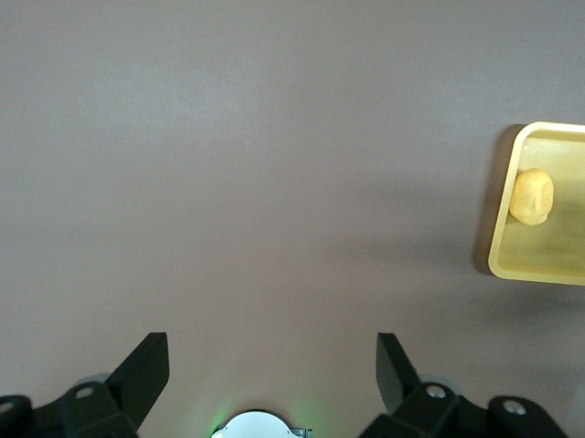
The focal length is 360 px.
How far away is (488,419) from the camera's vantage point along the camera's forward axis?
97mm

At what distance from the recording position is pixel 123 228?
2.077 ft

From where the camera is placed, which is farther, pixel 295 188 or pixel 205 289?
pixel 205 289

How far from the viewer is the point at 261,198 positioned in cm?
61.1

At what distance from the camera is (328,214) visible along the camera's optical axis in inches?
24.12

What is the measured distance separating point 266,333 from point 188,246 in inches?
8.54

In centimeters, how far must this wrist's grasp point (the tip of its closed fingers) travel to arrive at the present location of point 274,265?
47.3

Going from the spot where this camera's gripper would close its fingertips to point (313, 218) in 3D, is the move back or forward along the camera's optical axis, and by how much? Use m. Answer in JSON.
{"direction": "forward", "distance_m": 0.451}

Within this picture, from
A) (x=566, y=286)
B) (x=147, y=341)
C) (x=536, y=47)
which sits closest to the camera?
(x=147, y=341)

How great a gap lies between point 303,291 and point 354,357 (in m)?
0.16

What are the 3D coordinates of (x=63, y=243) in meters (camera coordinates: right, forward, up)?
(-0.425, 0.644, -0.037)

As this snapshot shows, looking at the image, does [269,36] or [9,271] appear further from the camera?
[9,271]

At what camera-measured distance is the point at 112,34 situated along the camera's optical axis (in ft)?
1.85

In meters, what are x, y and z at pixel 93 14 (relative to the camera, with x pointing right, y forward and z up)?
(-0.320, 0.558, 0.332)

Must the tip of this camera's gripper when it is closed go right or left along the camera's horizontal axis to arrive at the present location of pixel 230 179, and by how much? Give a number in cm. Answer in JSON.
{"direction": "left", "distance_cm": 10.0}

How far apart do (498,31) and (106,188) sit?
0.69 m

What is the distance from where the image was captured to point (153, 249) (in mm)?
639

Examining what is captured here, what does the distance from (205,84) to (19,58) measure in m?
0.31

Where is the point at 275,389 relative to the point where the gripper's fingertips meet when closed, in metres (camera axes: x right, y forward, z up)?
(-0.028, 0.526, -0.264)

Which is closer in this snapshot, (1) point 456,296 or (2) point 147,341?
(2) point 147,341

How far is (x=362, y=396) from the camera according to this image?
0.69 meters

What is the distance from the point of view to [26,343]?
0.69 m

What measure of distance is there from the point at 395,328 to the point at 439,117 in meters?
0.38

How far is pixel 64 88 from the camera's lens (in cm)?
58.4

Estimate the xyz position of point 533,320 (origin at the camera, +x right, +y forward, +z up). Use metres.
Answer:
(0.434, 0.640, -0.179)

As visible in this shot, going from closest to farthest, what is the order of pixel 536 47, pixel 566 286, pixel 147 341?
pixel 147 341, pixel 536 47, pixel 566 286

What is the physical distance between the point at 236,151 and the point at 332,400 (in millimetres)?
507
